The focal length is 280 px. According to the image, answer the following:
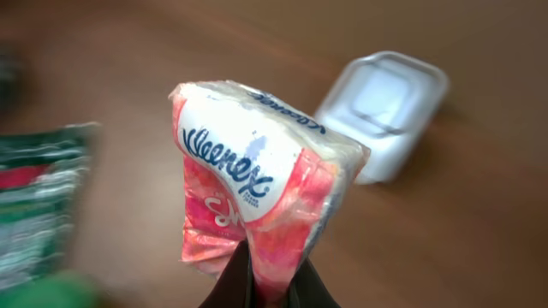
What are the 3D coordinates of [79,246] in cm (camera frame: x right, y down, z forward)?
(-20.9, 10.2, 30.0)

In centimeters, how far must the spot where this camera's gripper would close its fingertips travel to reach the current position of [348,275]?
21.7

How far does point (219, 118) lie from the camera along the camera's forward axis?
0.074 m

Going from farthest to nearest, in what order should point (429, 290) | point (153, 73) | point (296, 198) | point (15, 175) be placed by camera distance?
point (153, 73) > point (15, 175) > point (429, 290) > point (296, 198)

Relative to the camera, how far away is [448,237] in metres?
0.294

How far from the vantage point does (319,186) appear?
2.48 inches

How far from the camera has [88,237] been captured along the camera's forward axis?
0.305m

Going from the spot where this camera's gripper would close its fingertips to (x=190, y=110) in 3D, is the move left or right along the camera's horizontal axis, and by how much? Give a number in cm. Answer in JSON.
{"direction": "left", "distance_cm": 2.2}

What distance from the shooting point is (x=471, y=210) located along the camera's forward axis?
310mm

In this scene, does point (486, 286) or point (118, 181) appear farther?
point (118, 181)

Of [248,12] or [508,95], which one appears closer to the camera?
[508,95]

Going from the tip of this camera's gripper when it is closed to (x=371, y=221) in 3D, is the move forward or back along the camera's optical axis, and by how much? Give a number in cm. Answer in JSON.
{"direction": "forward", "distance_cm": 21.2}

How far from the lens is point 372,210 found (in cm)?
31.4

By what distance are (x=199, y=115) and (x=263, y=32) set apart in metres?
0.464

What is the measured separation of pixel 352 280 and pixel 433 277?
0.266 feet

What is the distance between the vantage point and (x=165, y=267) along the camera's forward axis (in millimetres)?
286

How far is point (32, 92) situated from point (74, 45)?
12.1 centimetres

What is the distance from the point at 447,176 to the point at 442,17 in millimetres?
182

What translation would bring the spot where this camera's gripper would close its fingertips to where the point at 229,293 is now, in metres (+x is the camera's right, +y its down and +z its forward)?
(-0.009, -0.004, -0.034)

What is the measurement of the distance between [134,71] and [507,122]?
0.533 meters

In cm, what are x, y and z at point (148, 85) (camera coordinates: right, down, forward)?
(-19.4, -10.8, 43.7)

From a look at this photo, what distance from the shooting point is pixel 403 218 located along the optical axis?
12.09 inches

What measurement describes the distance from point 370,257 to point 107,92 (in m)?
0.437

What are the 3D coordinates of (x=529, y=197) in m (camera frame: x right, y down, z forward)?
(0.297, 0.051, 0.316)

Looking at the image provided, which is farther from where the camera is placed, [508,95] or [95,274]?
[508,95]

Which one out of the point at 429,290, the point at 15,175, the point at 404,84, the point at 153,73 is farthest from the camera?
the point at 153,73

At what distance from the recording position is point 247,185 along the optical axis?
0.069 meters
